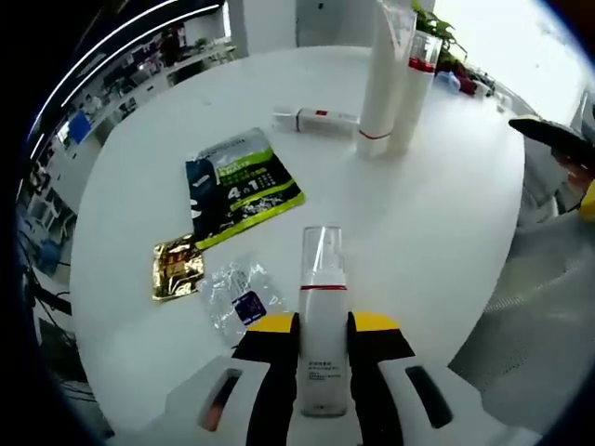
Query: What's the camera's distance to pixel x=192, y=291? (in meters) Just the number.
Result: 0.144
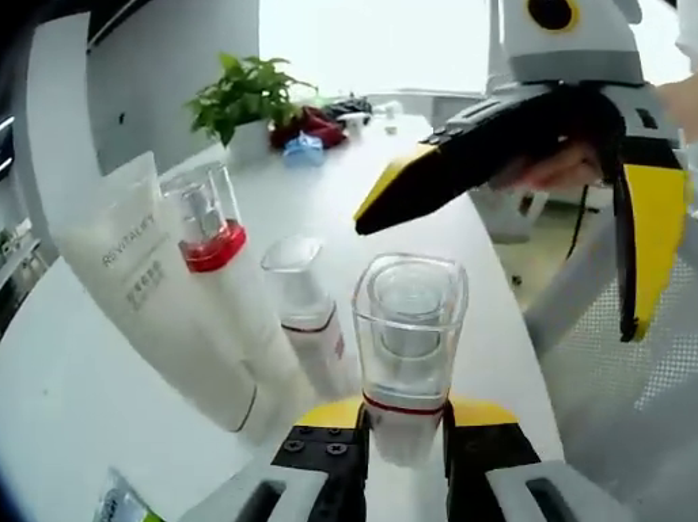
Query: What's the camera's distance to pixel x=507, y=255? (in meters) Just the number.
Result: 1.555
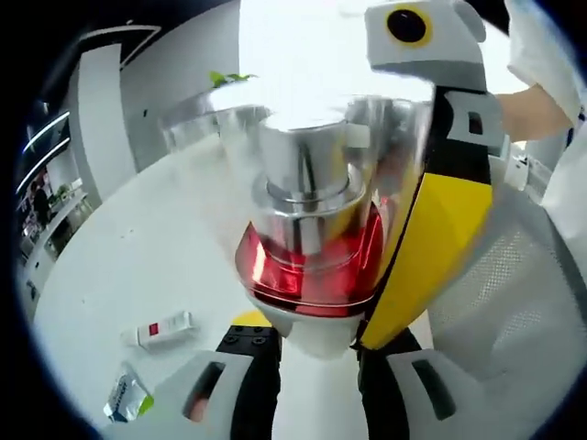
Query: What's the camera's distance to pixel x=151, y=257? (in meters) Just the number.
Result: 0.254
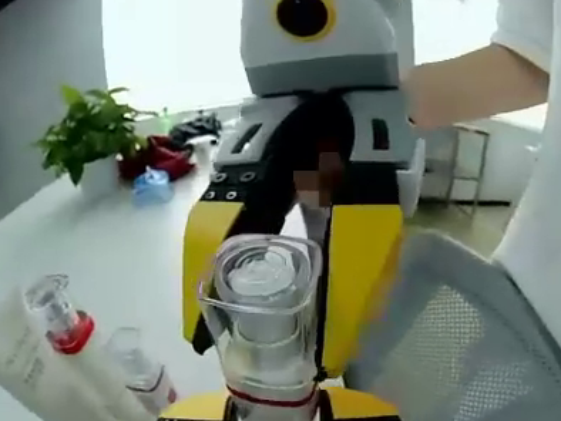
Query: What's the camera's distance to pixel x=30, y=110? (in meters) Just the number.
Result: 1.785
